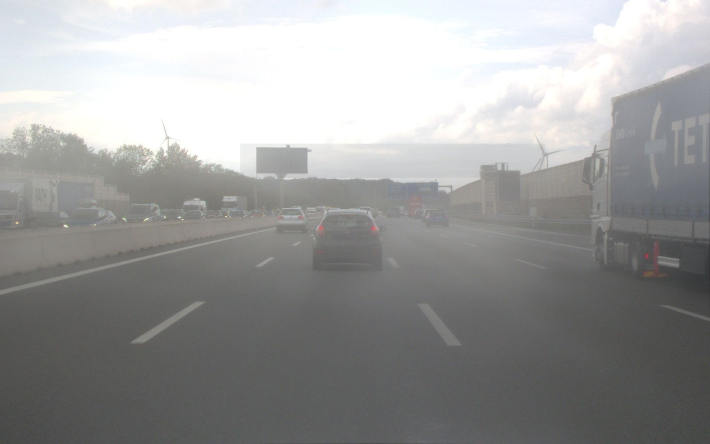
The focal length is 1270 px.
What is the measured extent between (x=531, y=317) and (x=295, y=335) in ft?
13.7

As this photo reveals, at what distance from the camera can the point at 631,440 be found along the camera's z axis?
826 cm

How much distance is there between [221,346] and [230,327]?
7.25 ft

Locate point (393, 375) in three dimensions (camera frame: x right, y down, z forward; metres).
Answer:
(0.36, 1.41, 11.38)

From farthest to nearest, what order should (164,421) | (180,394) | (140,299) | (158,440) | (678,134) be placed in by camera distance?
(678,134)
(140,299)
(180,394)
(164,421)
(158,440)

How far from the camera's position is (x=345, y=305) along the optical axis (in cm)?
1927

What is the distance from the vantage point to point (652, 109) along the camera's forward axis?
2676cm

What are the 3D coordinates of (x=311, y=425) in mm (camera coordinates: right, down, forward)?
(-286, 1441, 8838)

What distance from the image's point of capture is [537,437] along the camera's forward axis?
27.3 feet

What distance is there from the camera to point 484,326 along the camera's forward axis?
52.8ft

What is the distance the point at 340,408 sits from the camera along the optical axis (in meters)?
9.42

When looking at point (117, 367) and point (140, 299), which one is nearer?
point (117, 367)

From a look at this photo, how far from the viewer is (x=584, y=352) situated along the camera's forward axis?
43.4 feet

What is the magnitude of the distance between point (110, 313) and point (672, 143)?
12553 mm

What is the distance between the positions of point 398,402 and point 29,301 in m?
10.9

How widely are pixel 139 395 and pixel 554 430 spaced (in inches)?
134

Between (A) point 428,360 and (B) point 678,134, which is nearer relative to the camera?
(A) point 428,360

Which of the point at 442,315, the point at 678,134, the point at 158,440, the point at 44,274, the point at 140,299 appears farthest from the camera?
the point at 44,274

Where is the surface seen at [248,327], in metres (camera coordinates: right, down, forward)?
(-1.29, 1.36, 15.72)

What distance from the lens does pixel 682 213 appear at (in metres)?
24.3

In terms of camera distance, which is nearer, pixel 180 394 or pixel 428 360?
pixel 180 394

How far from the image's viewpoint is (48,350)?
13128 millimetres

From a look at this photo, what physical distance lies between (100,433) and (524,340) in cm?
688
